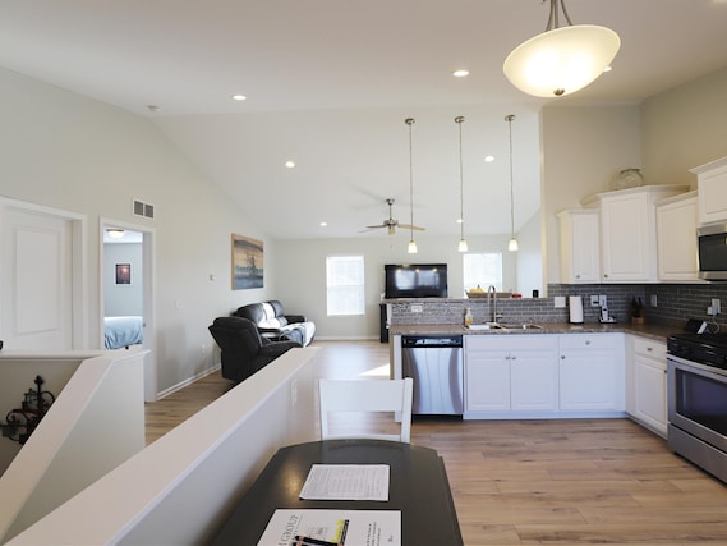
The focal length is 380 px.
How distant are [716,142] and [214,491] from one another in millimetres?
4440

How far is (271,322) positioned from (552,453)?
5.36 m

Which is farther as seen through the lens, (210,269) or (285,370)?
(210,269)

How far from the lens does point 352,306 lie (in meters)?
9.14

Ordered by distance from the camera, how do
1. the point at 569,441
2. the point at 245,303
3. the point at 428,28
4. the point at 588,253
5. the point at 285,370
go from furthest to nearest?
the point at 245,303 → the point at 588,253 → the point at 569,441 → the point at 428,28 → the point at 285,370

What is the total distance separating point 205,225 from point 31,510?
4.20 m

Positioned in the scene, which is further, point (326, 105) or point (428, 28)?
point (326, 105)

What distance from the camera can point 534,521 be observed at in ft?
6.97

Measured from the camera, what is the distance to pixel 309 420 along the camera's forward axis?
7.82 ft

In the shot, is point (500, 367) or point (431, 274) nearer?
point (500, 367)

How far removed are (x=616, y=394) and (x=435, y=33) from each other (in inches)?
137

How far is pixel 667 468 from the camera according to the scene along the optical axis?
8.55 feet

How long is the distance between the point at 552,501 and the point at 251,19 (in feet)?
11.9

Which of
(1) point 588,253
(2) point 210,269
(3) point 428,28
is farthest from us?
(2) point 210,269

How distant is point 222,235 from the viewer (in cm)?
634

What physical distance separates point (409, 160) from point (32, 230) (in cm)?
432

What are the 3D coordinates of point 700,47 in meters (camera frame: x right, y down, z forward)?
(2.61, -1.74, 2.78)

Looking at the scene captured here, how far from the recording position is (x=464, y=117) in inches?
174

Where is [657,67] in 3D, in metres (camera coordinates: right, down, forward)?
(2.53, -1.77, 3.11)

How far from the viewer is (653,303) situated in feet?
12.6

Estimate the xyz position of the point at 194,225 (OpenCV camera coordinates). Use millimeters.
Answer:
(-2401, -675, 5475)

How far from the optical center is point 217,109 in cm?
411

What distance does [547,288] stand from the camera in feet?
13.3
